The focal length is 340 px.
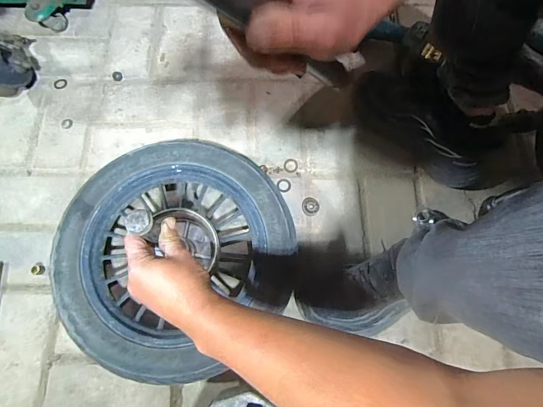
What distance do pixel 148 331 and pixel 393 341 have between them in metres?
0.367

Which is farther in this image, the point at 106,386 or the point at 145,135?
the point at 145,135

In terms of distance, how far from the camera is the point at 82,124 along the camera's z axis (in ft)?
2.059

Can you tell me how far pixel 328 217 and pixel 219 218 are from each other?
7.44 inches

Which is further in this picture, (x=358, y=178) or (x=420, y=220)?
(x=358, y=178)

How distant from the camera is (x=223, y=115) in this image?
639 mm

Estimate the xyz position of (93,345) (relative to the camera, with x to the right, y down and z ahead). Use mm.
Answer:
(-234, 187, 437)

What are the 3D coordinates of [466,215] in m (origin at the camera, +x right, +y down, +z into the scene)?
(0.332, 0.020, 0.574)

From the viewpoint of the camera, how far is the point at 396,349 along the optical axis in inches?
9.88

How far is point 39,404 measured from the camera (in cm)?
48.6

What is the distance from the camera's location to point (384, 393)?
21.2 cm

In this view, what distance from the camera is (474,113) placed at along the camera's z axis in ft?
1.652

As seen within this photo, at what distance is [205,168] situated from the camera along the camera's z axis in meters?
0.533

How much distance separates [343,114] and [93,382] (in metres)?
0.610

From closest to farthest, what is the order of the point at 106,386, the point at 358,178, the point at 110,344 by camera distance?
the point at 110,344 < the point at 106,386 < the point at 358,178

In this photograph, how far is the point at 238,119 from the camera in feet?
2.094

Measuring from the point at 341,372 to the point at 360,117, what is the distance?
48.5 centimetres

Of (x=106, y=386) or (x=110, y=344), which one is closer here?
(x=110, y=344)

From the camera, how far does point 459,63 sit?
465mm

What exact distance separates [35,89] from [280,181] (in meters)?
0.514

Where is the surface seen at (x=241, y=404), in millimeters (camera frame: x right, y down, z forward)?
(-38, 253, 421)

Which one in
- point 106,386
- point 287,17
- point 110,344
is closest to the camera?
point 287,17

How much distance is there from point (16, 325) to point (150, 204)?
27.5cm
